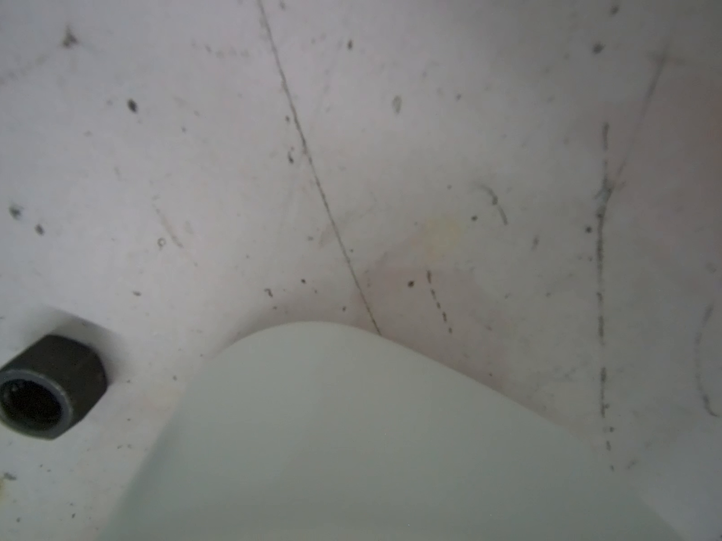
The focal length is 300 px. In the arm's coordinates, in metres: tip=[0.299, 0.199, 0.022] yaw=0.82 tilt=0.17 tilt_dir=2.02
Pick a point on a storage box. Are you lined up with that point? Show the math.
Storage box: at (359, 445)
Spot straight below the gripper: (319, 421)
Error right in the image ≈ 0.005 m
Error up in the image ≈ 0.029 m, ignoring height (the point only appears below the landing spot because of the viewpoint)
Image right, in the arm's axes = (cos(yaw), sin(yaw)) = (cos(0.82), sin(0.82)) = (0.682, 0.731)
Image up, in the arm's axes = (-sin(yaw), cos(yaw)) = (-0.731, 0.682)
Move = error right · image right + error up · image up = 0.005 · (0.682, 0.731) + 0.029 · (-0.731, 0.682) = (-0.018, 0.023) m
Target = tip + move = (0.299, 0.199) + (-0.018, 0.023) = (0.281, 0.222) m
Length of the move = √((-0.018)² + 0.023²) = 0.029 m
Lined up (within 0.02 m)? 0.029 ≥ 0.02, so no
